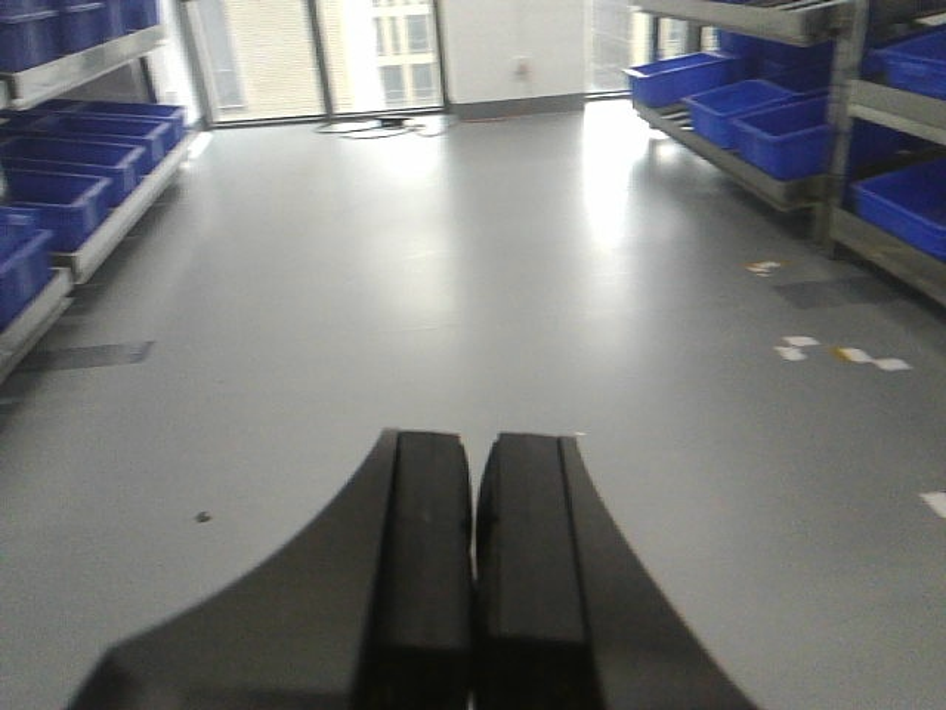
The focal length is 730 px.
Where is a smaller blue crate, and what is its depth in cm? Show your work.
Position in the image: (714, 110)
Opposite edges: (694, 127), (796, 95)
Size in pixels = sqrt((796 - 694)^2 + (127 - 95)^2) = 107 px
Actual size: about 40.5 cm
Distance = focal length * actual size / size in pixels = 730 * 40.5 / 107 = 276.3 cm
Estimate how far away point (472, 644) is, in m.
0.08
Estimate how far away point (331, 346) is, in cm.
205.4
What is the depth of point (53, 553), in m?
1.40
